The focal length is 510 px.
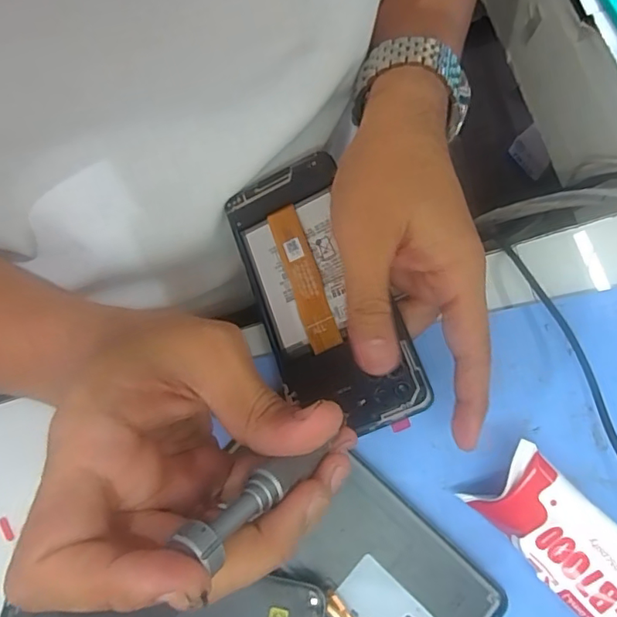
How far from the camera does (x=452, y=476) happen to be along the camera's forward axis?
277mm

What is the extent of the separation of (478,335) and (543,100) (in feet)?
0.968

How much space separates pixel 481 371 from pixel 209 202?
18.8 centimetres

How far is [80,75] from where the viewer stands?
0.228 metres

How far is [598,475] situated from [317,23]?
0.280m

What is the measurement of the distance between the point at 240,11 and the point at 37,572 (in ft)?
0.732

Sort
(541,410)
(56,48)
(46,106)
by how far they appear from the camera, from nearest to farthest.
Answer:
1. (56,48)
2. (46,106)
3. (541,410)

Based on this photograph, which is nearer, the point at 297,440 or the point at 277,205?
the point at 297,440

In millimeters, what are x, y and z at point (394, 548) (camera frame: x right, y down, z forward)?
(47, 129, 272)

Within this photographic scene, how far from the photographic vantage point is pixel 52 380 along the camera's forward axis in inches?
8.85

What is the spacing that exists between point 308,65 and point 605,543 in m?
0.283

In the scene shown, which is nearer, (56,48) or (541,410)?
(56,48)

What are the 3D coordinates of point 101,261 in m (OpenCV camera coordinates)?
(-0.129, -0.029, 0.329)

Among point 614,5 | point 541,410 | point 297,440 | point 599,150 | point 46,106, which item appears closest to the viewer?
point 297,440

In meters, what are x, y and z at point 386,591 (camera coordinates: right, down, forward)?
(0.043, 0.150, 0.268)

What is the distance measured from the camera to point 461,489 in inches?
10.81

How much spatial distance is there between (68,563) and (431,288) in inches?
7.16

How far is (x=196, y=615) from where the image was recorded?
0.875ft

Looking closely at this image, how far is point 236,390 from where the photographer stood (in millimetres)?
195

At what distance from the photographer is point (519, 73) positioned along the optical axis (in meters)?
0.446

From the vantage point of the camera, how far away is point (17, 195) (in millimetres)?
293

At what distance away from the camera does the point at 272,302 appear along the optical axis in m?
0.292

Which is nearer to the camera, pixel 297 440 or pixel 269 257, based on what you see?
pixel 297 440
